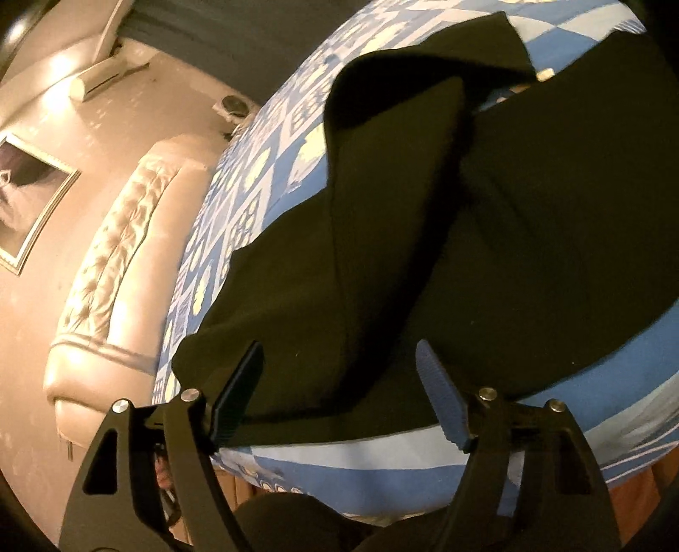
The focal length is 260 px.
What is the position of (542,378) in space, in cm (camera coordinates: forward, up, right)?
(7.6, -4.1, 8.1)

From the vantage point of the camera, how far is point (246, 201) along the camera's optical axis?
54.0 cm

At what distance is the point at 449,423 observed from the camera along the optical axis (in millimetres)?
69

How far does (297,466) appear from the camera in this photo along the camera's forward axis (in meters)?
0.16

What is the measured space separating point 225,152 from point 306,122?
4.441 feet

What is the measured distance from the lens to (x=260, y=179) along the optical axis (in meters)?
0.52

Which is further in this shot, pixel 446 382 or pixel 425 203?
pixel 425 203

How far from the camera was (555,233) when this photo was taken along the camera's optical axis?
8.9cm

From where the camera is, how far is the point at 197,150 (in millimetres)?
1406

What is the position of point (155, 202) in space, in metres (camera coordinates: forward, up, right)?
(1.112, 0.381, -0.988)

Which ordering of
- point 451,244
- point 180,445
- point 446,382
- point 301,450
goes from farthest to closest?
point 301,450, point 451,244, point 446,382, point 180,445

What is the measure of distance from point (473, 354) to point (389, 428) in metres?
0.06

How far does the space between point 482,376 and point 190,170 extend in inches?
66.77

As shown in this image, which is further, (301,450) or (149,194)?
(149,194)

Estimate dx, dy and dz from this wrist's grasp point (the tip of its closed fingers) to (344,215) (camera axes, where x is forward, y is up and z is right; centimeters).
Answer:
(2.2, 7.0, 0.1)

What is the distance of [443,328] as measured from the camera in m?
0.12

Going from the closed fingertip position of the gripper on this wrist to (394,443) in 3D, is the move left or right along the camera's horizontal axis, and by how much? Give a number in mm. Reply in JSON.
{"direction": "right", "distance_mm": 27}

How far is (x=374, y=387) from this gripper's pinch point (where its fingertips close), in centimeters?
3.2

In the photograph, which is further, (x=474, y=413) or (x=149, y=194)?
(x=149, y=194)

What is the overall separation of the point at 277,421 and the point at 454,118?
0.799 feet

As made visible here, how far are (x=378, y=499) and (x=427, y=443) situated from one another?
4.8 centimetres

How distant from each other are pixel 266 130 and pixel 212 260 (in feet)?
1.59

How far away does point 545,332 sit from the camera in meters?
0.08

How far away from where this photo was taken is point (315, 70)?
2.245 feet

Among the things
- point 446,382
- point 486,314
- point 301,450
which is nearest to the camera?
point 446,382

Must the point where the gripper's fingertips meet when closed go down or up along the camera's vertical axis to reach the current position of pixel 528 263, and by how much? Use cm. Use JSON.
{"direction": "up", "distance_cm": 4.1}

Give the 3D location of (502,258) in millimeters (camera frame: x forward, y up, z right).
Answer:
(108, 7, 77)
